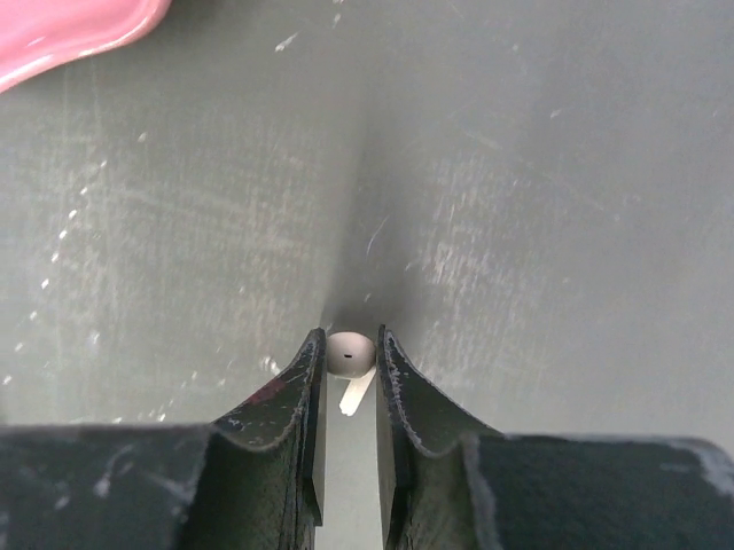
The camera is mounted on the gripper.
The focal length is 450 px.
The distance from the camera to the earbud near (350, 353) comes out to 14 cm.
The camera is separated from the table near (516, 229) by 15 cm.
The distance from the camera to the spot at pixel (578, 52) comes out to 13 cm.
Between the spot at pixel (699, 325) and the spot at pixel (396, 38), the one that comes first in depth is the spot at pixel (396, 38).
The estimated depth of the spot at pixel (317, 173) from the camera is 14 cm.
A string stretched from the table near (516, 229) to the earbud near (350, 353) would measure 7 cm.
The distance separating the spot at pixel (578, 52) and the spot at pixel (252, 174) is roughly 10 cm.
